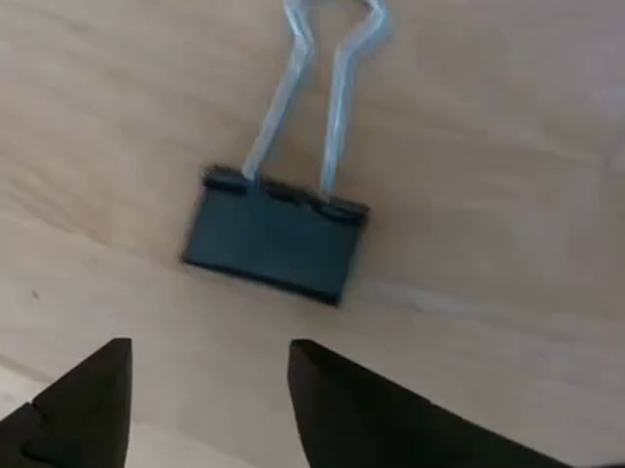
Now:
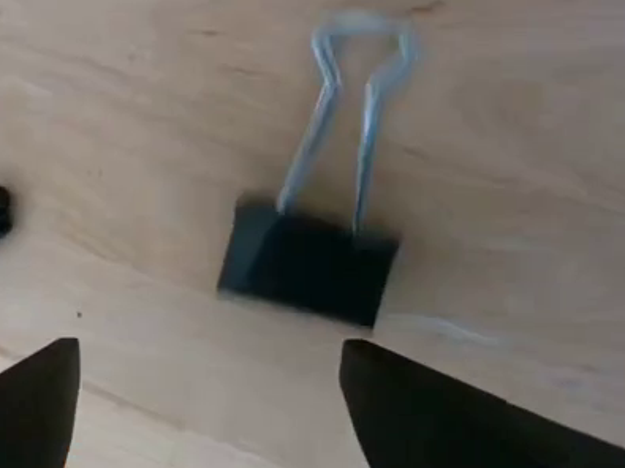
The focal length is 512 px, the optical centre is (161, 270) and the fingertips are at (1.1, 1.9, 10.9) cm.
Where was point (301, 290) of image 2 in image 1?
[267, 260]
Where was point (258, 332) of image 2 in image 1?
[221, 309]
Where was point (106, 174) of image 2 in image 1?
[67, 137]
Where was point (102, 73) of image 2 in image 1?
[67, 28]
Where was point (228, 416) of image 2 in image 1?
[186, 405]
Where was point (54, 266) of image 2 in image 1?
[8, 239]
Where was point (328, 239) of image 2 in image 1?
[296, 210]
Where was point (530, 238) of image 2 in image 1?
[498, 198]
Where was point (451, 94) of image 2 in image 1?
[420, 50]
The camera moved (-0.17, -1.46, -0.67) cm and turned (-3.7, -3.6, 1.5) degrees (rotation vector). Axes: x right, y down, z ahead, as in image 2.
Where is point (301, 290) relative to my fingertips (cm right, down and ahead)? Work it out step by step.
Same point in image 1: (267, 260)
Lens distortion: small
Without the rotation = (267, 260) rotated by (3.7, 3.6, -1.5) degrees = (301, 223)
Parallax in y = 223 - 290 = -67 px
Pixels from centre = 223 - 270 = -47 px
Depth = (focal length * move down - pixels from centre * move ahead) / parallax = (512 * (-1.46) - (-47) * (-0.67)) / (-67) = (-747.52 - 31.49) / (-67) = -779.01 / (-67) = 11.6 cm
Right of the camera = (x - centre x) * depth / focal length = (301 - 161) * 11.6 / 512 = 3.2 cm
Down from the camera = (y - centre y) * depth / focal length = (290 - 270) * 11.6 / 512 = 0.5 cm
Offset = (right, down, depth) - fingertips = (3.2, 0.5, 11.6) - (1.1, 1.9, 10.9) = (2.1, -1.4, 0.7) cm
Is that point where the fingertips would close? maybe
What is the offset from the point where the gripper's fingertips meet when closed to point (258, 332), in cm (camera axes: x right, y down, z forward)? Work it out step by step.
Same point in image 1: (221, 309)
Lens distortion: small
Without the rotation = (221, 309) rotated by (3.7, 3.6, -1.5) degrees = (254, 274)
Parallax in y = 274 - 332 = -58 px
Pixels from centre = 274 - 270 = 4 px
Depth = (focal length * move down - pixels from centre * move ahead) / parallax = (512 * (-1.46) - 4 * (-0.67)) / (-58) = (-747.52 - (-2.68)) / (-58) = -744.84 / (-58) = 12.8 cm
Right of the camera = (x - centre x) * depth / focal length = (258 - 161) * 12.8 / 512 = 2.4 cm
Down from the camera = (y - centre y) * depth / focal length = (332 - 270) * 12.8 / 512 = 1.6 cm
Offset = (right, down, depth) - fingertips = (2.4, 1.6, 12.8) - (1.1, 1.9, 10.9) = (1.3, -0.3, 1.9) cm
Is that point where the fingertips would close? no
